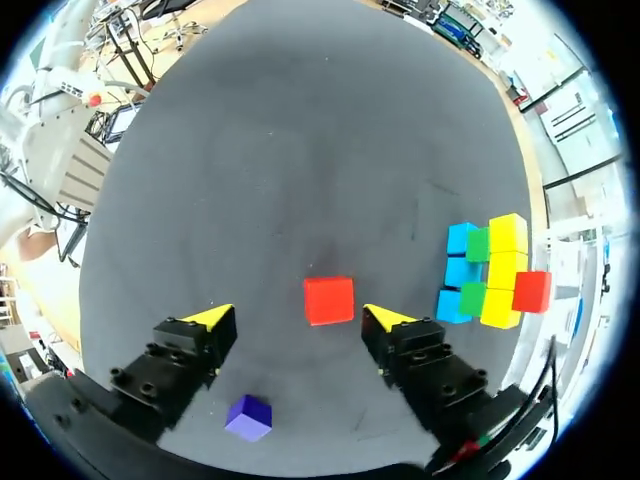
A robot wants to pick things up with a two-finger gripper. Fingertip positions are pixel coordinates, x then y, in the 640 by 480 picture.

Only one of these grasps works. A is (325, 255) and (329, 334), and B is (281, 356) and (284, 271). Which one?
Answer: A

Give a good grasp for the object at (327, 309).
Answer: [[290, 298], [356, 293]]

